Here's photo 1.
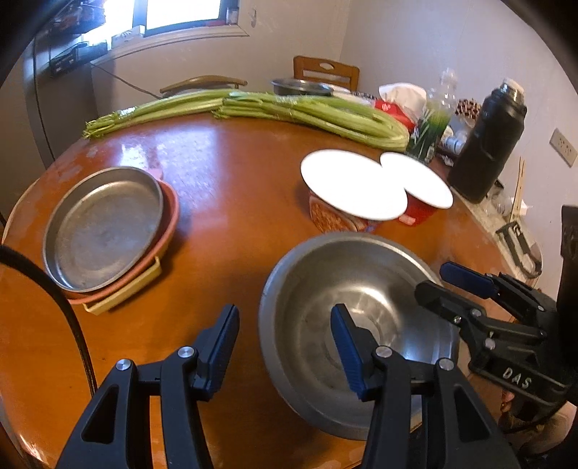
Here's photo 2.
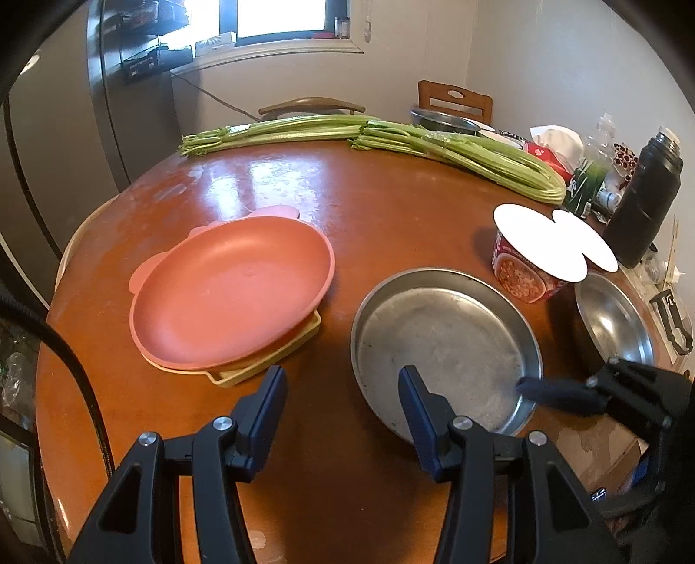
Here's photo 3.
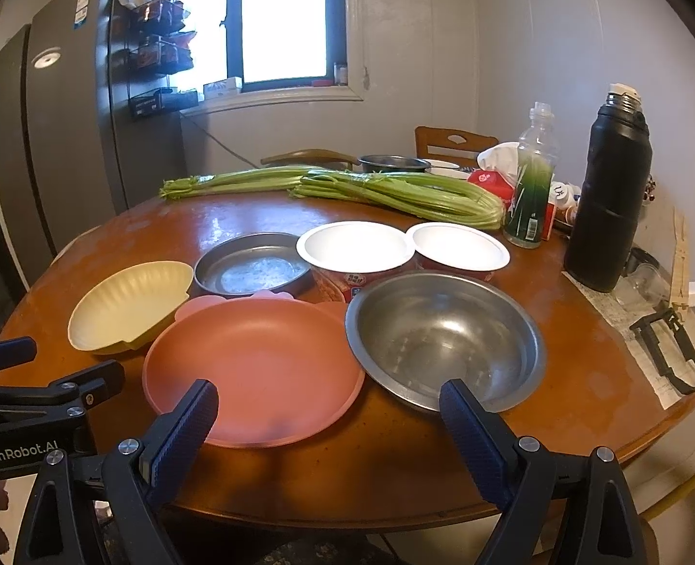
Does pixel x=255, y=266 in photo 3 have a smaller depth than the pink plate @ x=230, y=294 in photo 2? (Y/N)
N.

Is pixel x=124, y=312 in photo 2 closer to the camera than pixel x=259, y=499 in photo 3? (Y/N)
N.

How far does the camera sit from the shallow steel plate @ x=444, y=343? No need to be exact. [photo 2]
17 centimeters.

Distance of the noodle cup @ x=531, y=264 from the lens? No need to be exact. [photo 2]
18 centimeters.

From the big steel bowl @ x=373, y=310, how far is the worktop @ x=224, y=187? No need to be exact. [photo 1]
21 centimeters.

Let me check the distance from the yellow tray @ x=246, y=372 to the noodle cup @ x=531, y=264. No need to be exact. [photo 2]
22 centimeters.

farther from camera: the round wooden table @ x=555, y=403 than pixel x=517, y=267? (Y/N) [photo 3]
N.

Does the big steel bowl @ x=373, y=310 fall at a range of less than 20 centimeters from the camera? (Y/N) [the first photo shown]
Y.

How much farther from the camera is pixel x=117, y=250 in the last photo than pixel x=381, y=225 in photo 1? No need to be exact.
15 centimeters.

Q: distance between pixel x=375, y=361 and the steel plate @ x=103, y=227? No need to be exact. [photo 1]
24 centimeters.

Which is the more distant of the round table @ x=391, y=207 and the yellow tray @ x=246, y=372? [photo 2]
The round table.

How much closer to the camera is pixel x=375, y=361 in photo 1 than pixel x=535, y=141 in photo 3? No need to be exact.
27 centimeters.

